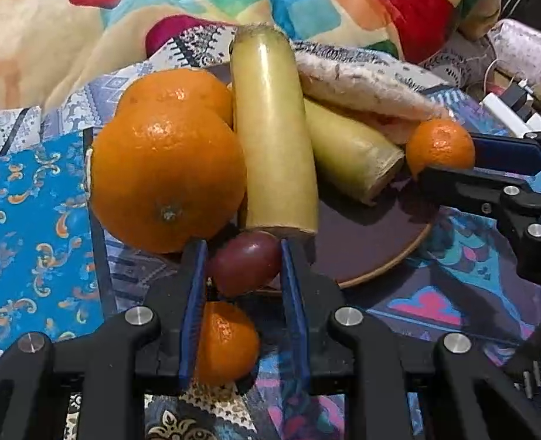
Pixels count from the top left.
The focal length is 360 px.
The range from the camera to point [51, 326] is 140 millimeters.
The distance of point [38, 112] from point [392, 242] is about 356 millimeters.
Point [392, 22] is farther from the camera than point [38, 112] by 184 millimeters.
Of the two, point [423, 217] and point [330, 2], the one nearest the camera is point [423, 217].
